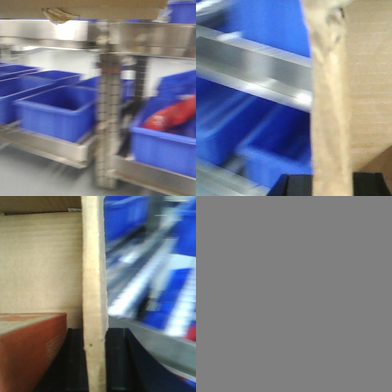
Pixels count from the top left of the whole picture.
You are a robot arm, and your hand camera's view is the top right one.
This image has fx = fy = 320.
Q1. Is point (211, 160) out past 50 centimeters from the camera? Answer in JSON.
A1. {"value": true}

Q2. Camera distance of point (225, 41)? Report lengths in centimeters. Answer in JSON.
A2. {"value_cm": 67.2}

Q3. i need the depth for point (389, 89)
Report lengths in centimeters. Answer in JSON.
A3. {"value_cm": 25.4}

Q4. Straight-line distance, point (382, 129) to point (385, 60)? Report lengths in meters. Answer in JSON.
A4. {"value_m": 0.055}

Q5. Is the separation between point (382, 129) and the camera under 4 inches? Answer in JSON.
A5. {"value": false}

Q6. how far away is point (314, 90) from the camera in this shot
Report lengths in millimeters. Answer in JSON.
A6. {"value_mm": 71}

